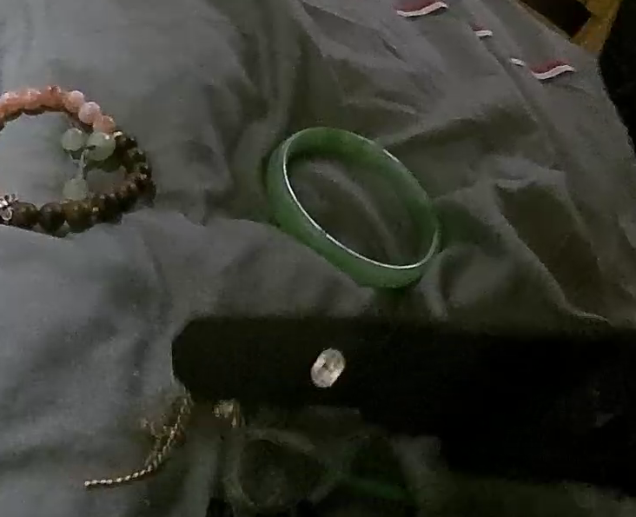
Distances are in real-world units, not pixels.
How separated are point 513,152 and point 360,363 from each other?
228mm

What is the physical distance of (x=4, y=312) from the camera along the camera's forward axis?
0.379 feet

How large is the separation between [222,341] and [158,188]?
0.278 feet

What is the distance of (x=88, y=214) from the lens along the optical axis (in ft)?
0.48

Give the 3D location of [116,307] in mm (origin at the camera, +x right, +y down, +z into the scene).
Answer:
(-52, 11, 133)

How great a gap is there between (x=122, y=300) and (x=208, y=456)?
0.157 feet

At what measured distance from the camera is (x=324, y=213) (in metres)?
0.20

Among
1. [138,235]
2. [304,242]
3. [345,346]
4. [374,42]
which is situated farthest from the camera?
[374,42]

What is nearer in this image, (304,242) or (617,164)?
(304,242)

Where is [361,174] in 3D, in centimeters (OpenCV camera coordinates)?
(1.8, -3.5, 22.2)

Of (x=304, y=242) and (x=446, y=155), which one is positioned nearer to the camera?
(x=304, y=242)

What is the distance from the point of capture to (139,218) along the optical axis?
15.8cm

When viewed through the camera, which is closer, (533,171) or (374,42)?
(533,171)

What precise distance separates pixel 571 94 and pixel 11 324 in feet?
1.60

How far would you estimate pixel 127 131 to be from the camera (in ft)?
0.59

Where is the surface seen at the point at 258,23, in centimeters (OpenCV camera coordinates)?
(-2.6, -11.7, 24.5)

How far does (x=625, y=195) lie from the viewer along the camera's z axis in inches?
14.05

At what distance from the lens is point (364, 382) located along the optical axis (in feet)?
0.28

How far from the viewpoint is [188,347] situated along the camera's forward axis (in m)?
0.11

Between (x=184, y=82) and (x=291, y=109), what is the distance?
0.04m

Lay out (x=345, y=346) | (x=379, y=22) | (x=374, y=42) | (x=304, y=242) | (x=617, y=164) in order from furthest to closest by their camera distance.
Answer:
(x=617, y=164), (x=379, y=22), (x=374, y=42), (x=304, y=242), (x=345, y=346)

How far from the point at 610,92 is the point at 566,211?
10.6 centimetres

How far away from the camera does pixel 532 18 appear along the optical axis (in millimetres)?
568
